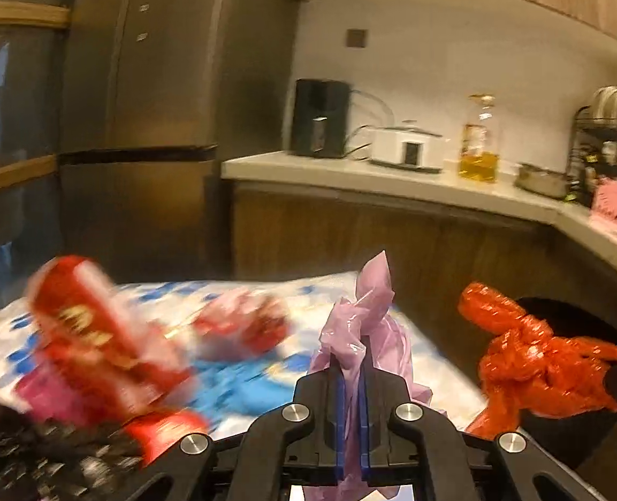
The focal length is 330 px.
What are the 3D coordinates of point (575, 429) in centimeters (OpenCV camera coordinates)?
(27.3, 18.7, 22.2)

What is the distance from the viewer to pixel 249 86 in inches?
38.68

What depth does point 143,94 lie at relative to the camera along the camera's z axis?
2.592 ft

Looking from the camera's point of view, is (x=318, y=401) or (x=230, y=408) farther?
(x=230, y=408)

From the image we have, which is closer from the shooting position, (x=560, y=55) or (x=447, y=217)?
(x=447, y=217)

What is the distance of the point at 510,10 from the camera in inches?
34.01

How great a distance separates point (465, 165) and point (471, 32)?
2.149ft

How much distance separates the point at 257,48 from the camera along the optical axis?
0.956 m

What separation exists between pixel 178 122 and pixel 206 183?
0.622 ft

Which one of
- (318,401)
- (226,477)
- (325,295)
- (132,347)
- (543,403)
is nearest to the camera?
(226,477)

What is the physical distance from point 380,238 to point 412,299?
0.710 ft

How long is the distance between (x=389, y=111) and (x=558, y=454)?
52.26 inches

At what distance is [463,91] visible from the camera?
1.185 meters

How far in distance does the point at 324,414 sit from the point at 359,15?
5.097 feet

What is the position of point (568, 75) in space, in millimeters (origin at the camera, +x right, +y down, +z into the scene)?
(1149, -843, 1007)

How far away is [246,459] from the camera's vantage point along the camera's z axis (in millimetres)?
61

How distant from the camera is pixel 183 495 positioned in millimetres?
49

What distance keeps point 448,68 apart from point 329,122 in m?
0.601

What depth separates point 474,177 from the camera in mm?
1093

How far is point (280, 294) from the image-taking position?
0.557 metres

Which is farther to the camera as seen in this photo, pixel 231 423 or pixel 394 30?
pixel 394 30

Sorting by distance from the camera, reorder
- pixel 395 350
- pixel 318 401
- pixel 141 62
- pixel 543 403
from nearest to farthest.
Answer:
pixel 318 401
pixel 395 350
pixel 543 403
pixel 141 62

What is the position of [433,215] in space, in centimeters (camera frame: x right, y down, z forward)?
(34.2, -9.9, 86.1)
